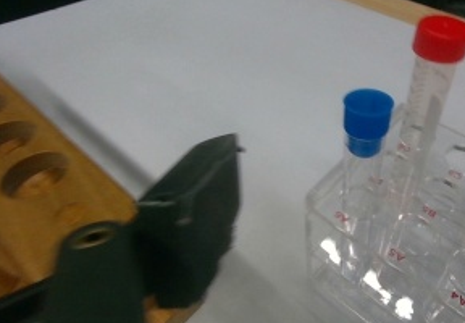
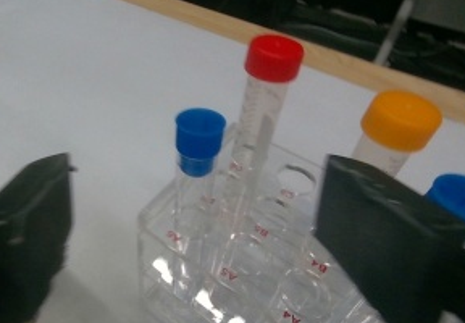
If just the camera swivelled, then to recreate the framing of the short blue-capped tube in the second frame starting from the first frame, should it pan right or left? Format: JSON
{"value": "right"}

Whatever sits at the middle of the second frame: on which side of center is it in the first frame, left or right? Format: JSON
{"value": "right"}

